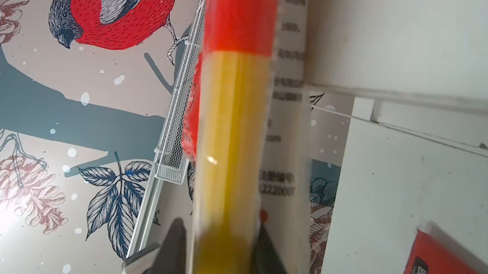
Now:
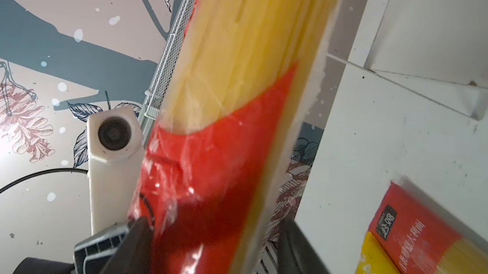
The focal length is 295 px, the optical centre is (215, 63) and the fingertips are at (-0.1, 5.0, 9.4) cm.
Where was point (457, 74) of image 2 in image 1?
[466, 135]
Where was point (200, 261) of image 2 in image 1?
out of view
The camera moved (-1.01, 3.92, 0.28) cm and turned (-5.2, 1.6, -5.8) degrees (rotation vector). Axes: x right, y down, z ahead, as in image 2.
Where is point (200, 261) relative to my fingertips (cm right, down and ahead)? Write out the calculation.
Same point in image 1: out of view, so can't triangulate
Depth ≈ 7.7 cm
Right of the camera ≈ -0.4 cm
Down from the camera ≈ 4.8 cm
Offset = (right, down, depth) - fingertips = (-0.4, 4.8, 7.7) - (-0.1, 5.0, 9.4) = (-0.3, -0.2, -1.7) cm
Would the fingertips close on that exact spot? yes
